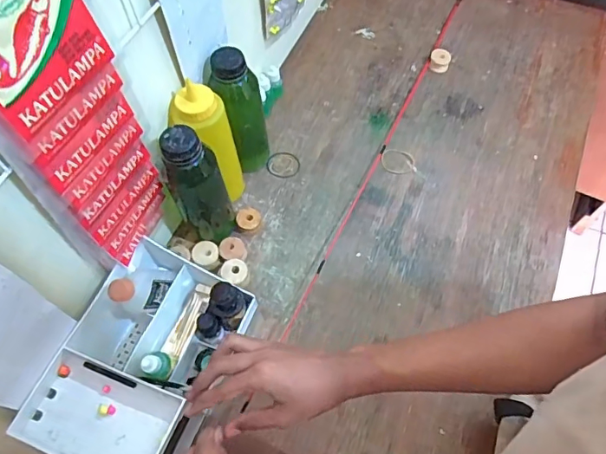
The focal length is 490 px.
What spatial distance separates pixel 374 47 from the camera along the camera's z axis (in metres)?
0.841

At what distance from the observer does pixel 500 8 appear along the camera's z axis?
0.878 meters

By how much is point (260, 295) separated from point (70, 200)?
27.2cm

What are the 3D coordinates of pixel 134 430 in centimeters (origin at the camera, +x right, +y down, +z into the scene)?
(-16.3, 19.8, 48.2)

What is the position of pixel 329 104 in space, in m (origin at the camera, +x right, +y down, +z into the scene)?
(0.043, -0.198, 0.786)

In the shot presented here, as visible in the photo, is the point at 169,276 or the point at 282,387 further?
the point at 169,276

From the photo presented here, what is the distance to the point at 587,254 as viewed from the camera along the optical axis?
1.485 m

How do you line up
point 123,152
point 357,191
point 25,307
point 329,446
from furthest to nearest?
point 357,191, point 329,446, point 123,152, point 25,307

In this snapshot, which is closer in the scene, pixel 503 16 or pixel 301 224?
pixel 301 224

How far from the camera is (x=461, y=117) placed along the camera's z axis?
0.767 metres

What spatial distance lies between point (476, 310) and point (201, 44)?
46.7 centimetres

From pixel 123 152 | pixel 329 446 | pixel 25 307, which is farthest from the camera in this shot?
pixel 329 446

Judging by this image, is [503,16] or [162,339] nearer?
[162,339]

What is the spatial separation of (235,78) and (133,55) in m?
0.119

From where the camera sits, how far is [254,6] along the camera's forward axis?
26.31 inches

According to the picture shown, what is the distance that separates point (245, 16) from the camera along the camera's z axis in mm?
678

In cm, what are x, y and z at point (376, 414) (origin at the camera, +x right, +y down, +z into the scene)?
(8.5, 21.6, 55.7)

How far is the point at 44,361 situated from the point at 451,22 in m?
0.803

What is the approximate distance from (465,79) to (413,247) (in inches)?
13.12

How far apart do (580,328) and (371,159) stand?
41.4 centimetres

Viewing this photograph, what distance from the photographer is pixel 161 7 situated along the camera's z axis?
0.472 meters

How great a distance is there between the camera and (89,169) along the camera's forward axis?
428 mm

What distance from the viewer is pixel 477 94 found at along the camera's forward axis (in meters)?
0.789
